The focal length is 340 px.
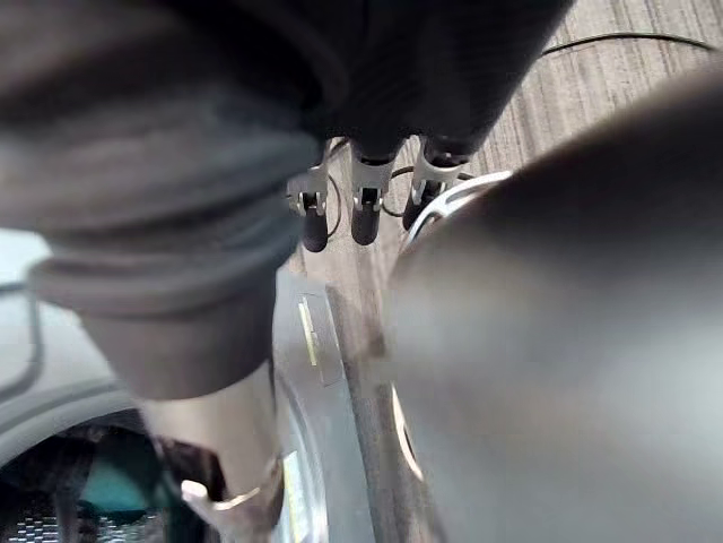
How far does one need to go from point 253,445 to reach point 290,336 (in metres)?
0.377

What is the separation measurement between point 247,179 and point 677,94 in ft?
0.253

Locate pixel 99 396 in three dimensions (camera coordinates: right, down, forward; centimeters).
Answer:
(-15.5, 6.8, 20.9)

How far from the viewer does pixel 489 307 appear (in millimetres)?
79

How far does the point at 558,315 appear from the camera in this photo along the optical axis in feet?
0.213

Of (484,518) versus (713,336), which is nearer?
(713,336)

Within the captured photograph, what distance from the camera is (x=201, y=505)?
0.064 meters

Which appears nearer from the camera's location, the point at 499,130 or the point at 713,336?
the point at 713,336

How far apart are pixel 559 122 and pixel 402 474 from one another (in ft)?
2.066

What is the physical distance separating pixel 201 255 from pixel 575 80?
2.265ft

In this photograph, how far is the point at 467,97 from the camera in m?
0.068

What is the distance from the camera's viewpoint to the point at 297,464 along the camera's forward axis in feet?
1.244

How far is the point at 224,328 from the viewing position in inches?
2.09

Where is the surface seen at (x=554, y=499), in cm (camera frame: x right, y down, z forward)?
(3.9, 4.1, 6.5)

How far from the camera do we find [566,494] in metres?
0.062

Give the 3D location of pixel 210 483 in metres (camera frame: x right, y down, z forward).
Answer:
(-0.026, 0.036, 0.062)

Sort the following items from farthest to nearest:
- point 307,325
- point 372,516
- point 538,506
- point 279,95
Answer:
point 372,516 → point 307,325 → point 538,506 → point 279,95

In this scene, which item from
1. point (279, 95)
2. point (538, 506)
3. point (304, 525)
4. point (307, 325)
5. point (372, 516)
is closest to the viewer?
point (279, 95)

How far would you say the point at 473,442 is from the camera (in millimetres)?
83

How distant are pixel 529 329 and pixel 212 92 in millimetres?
69

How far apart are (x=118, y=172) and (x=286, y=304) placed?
419mm

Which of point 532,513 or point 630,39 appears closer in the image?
point 532,513

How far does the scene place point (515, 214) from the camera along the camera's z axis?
7.8cm
